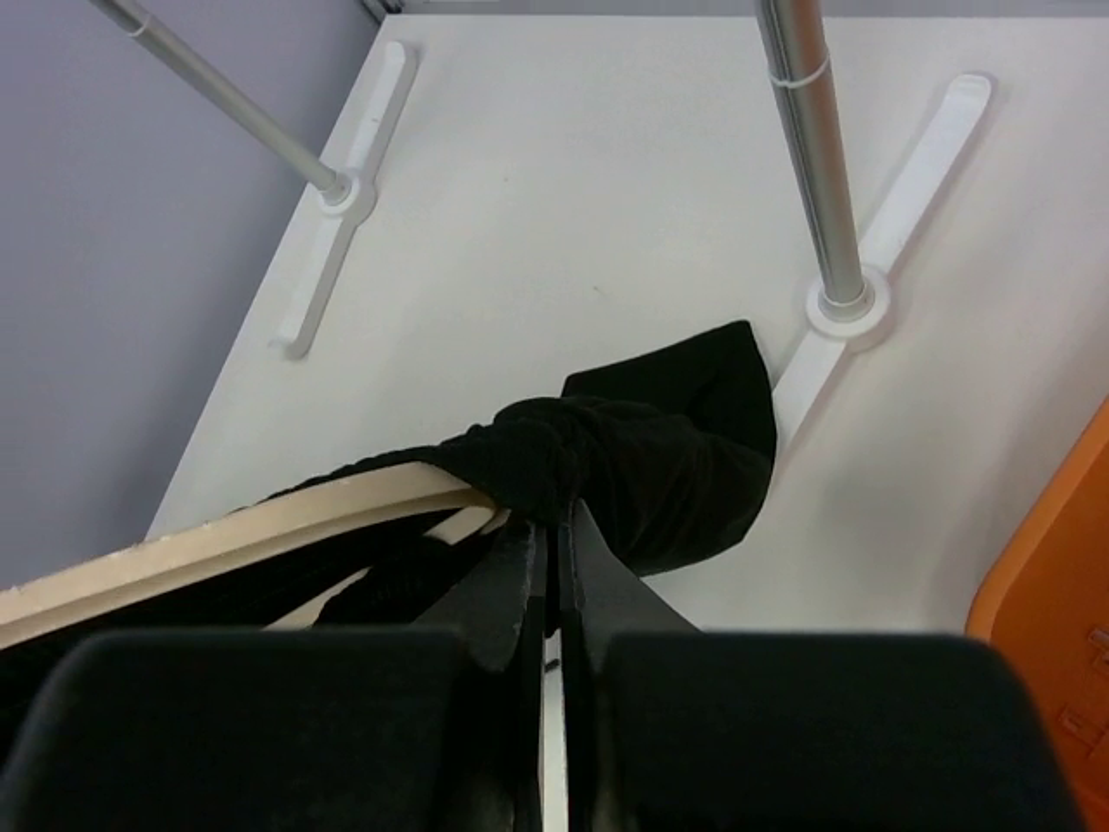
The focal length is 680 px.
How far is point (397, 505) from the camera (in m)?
0.121
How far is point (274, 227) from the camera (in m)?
0.788
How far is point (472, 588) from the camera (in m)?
0.092
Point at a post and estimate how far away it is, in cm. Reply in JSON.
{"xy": [791, 25], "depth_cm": 23.9}
